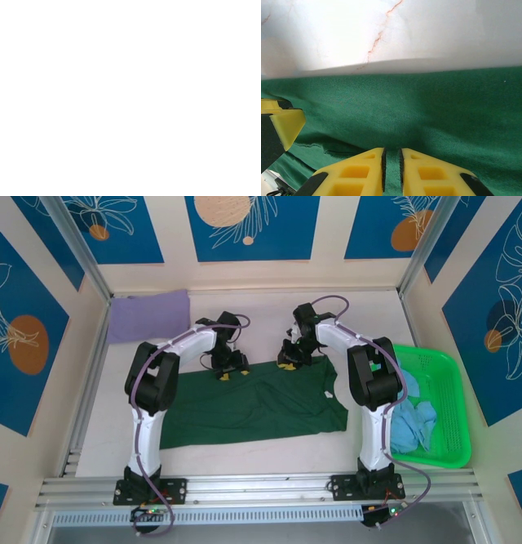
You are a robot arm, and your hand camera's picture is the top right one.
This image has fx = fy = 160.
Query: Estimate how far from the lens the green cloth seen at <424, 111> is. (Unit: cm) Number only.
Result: 9.6
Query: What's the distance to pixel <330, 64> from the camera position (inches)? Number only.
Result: 5.3
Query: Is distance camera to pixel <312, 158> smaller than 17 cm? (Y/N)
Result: N
